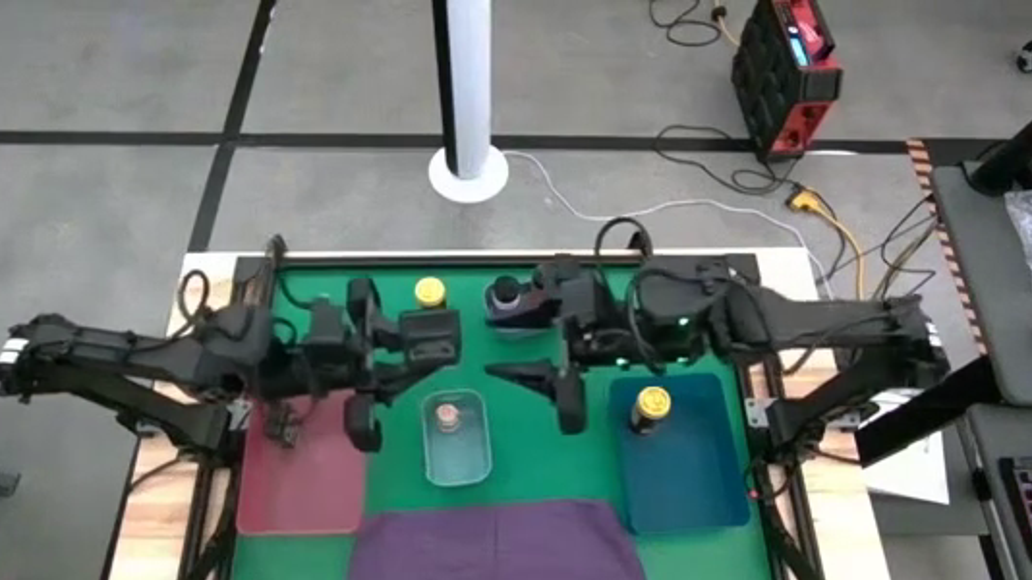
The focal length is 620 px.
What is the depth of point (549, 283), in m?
0.630
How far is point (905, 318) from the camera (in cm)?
61.4
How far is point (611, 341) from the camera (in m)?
0.546
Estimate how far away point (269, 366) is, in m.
0.602
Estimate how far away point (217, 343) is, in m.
0.570
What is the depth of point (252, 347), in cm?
56.8
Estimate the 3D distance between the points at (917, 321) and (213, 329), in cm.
68.7
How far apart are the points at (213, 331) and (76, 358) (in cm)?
19.7
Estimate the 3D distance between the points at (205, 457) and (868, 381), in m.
0.899
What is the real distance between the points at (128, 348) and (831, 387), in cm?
85.4
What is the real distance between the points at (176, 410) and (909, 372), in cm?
91.6
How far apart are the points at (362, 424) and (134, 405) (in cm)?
41.9
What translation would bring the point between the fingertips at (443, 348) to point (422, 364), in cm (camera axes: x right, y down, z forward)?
-2.1, 1.6, -1.5
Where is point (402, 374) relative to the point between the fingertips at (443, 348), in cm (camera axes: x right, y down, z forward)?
-4.0, 2.6, -2.1
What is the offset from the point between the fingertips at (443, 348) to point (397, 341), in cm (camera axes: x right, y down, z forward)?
-5.0, -0.8, 1.0
